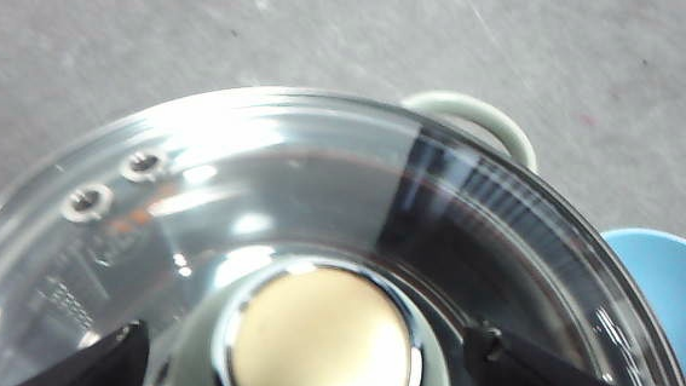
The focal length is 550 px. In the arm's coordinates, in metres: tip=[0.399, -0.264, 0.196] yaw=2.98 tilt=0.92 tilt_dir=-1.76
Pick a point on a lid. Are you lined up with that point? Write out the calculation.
Lid: pixel (243, 222)
Spot straight below the gripper: (307, 334)
Gap right in the image ~ -0.026 m
Gap up in the image ~ 0.083 m
Image right, in the arm's axes = (cos(yaw), sin(yaw)) = (cos(2.98), sin(2.98)) = (-0.987, 0.161)
Image up, in the arm's axes = (-sin(yaw), cos(yaw)) = (-0.161, -0.987)
Move = gap right * image right + gap up * image up = -0.026 * (-0.987, 0.161) + 0.083 * (-0.161, -0.987) = (0.012, -0.086) m
Target = tip + move = (0.399, -0.264) + (0.012, -0.086) = (0.411, -0.350) m
Distance to move = sqrt(0.012**2 + (-0.086)**2) = 0.087 m
Lined up (within 0.02 m)? 0.087 >= 0.02, so no
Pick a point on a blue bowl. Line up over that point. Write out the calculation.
Blue bowl: pixel (652, 255)
Spot straight below the gripper: (307, 334)
Gap right in the image ~ 0.195 m
Gap up in the image ~ 0.099 m
Image right, in the arm's axes = (cos(yaw), sin(yaw)) = (cos(2.98), sin(2.98)) = (-0.987, 0.161)
Image up, in the arm's axes = (-sin(yaw), cos(yaw)) = (-0.161, -0.987)
Move = gap right * image right + gap up * image up = 0.195 * (-0.987, 0.161) + 0.099 * (-0.161, -0.987) = (-0.208, -0.066) m
Target = tip + move = (0.399, -0.264) + (-0.208, -0.066) = (0.191, -0.330) m
Distance to move = sqrt((-0.208)**2 + (-0.066)**2) = 0.218 m
Lined up before the move (within 0.02 m)? 0.218 >= 0.02, so no
